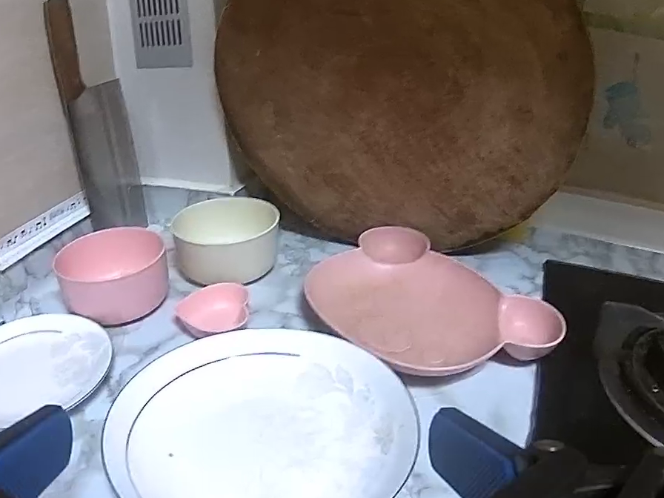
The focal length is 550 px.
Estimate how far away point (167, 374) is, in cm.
40.5
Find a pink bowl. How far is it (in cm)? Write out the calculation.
Location: (126, 277)
Endpoints: (61, 293), (165, 259)
Size in pixels = sqrt((165 - 61)^2 + (293 - 259)^2) = 109 px
Physical size ≈ 10.2 cm
Distance = focal length * physical size / size in pixels = 550 * 10.2 / 109 = 51.5 cm
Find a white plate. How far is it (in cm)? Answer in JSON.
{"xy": [254, 442], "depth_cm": 36.4}
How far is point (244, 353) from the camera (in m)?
0.426
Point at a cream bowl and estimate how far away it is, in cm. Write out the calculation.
Location: (209, 254)
Endpoints: (174, 242), (278, 238)
Size in pixels = sqrt((278 - 174)^2 + (242 - 238)^2) = 104 px
Physical size ≈ 10.2 cm
Distance = focal length * physical size / size in pixels = 550 * 10.2 / 104 = 53.9 cm
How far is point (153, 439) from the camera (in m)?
0.365
